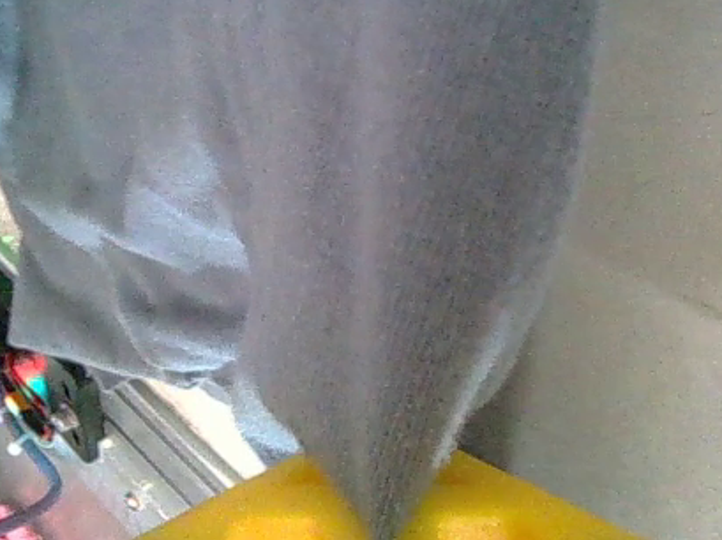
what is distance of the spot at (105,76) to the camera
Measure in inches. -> 6.2
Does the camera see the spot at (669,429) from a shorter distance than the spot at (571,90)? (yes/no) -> no
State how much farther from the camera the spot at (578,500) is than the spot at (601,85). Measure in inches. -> 1.6
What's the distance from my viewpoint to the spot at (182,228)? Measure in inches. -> 6.0
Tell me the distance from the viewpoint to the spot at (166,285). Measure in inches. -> 6.8
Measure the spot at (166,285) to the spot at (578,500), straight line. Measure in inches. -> 4.1
